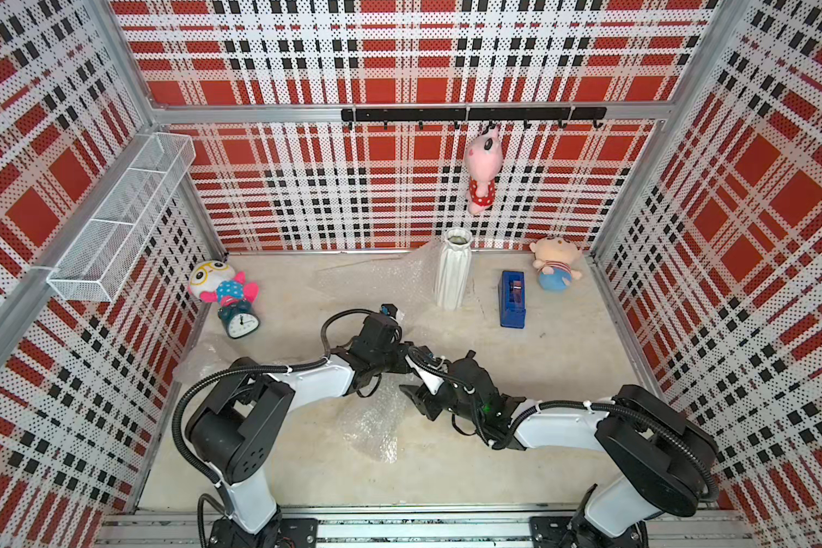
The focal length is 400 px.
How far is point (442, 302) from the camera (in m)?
1.089
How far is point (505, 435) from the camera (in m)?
0.653
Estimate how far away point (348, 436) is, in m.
0.862
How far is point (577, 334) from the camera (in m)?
1.067
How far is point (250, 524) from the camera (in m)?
0.613
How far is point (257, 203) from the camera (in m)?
1.141
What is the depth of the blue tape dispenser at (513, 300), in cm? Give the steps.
Endpoints: (513, 272), (513, 327)
Real size ~ 15.4 cm
Size in the image = 327 - 272 = 55 px
Depth = focal length * real size / size in the image = 400 * 15.4 / 55 = 112.0 cm
